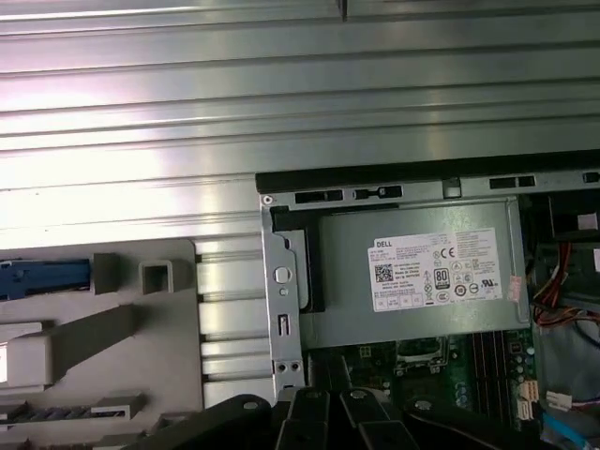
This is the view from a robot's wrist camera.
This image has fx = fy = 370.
Q1. Need the farther of the surface at (337, 279) and the surface at (115, 415) from the camera.
A1. the surface at (115, 415)

Q2. Is the distance from the camera to the surface at (475, 269) smaller than the distance from the camera to the surface at (17, 64)?
A2. yes

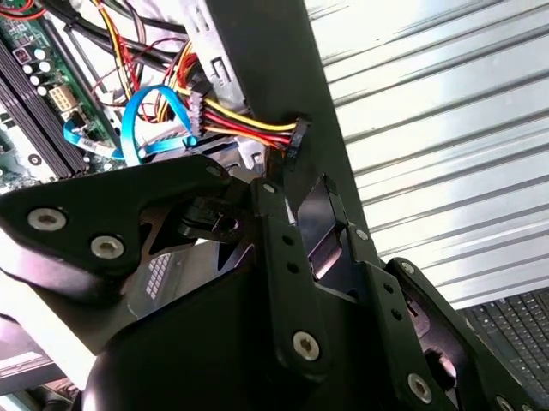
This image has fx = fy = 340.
Q3. Need the farther of the surface at (233, 378) and the surface at (399, 184) from the camera.
A3. the surface at (399, 184)

Q4. Is the distance from the camera to the surface at (46, 312) smaller than the distance from the camera to the surface at (159, 125)?
A4. yes

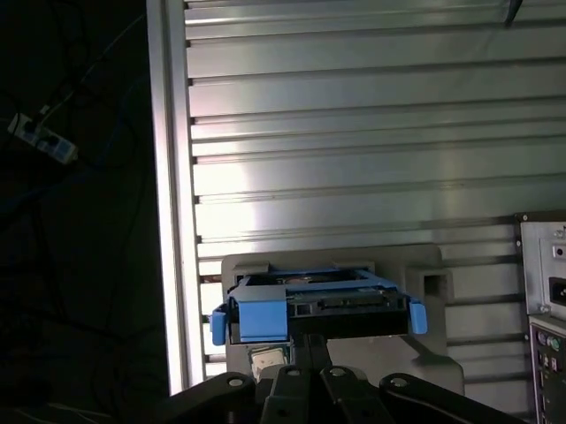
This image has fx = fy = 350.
Q5. Need the farther of the surface at (392, 158) and the surface at (51, 29) from the camera.
A5. the surface at (51, 29)

Q6. Is the distance from the camera to the surface at (199, 310) smaller than the distance from the camera to the surface at (147, 247)?
A6. yes

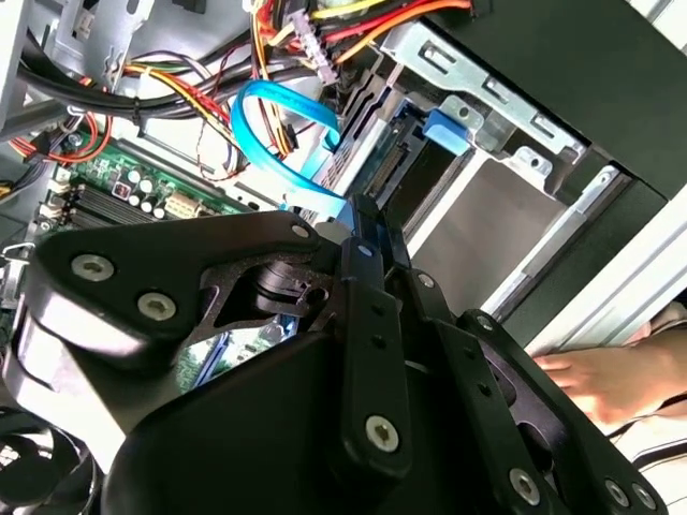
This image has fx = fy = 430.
Q7. Need the farther of the surface at (512, 103) and the surface at (292, 279) from the camera.
A7. the surface at (512, 103)

Q8. Is the distance from the camera to the surface at (111, 64) smaller than the distance from the camera to the surface at (663, 244)?
A8. yes

